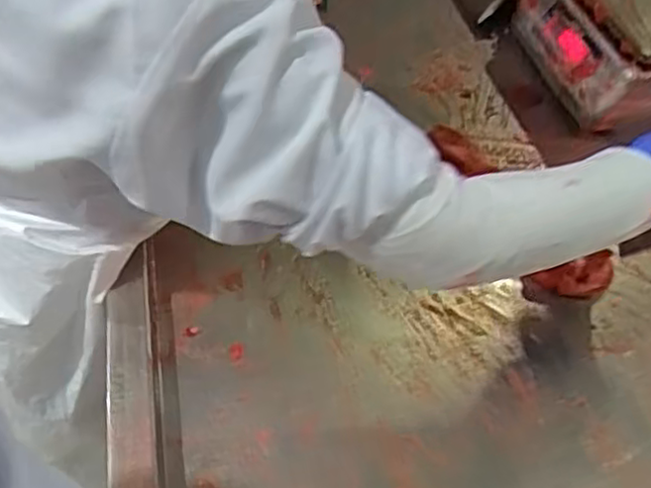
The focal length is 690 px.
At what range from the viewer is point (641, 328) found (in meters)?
0.744

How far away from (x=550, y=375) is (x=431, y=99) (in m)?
0.376

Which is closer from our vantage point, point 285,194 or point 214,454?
point 285,194

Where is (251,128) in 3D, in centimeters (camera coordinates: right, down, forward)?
(-5.2, -7.7, 46.1)

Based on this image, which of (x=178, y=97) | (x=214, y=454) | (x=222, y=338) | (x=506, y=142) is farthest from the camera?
(x=506, y=142)

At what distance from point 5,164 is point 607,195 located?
43.3 cm

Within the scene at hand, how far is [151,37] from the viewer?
1.332 ft

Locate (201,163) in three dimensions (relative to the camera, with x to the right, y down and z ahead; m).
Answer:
(-0.087, -0.055, 0.470)

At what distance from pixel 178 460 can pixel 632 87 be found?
2.141ft

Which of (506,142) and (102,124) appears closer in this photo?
(102,124)

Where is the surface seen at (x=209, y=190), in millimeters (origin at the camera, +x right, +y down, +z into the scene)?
(-84, -38, 485)

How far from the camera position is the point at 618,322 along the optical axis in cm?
74.3

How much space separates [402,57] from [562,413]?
481 millimetres

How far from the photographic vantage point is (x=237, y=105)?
1.475ft

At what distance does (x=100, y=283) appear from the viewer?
594mm

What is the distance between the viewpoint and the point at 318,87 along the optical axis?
455mm

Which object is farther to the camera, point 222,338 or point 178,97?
point 222,338

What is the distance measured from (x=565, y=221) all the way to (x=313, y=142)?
190 mm

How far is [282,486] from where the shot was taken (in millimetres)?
567

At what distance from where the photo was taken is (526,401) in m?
0.673

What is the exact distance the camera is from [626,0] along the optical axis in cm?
89.8

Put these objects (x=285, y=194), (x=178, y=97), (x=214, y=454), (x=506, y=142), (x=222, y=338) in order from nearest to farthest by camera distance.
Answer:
(x=178, y=97), (x=285, y=194), (x=214, y=454), (x=222, y=338), (x=506, y=142)

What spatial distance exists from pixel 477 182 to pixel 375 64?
1.393ft
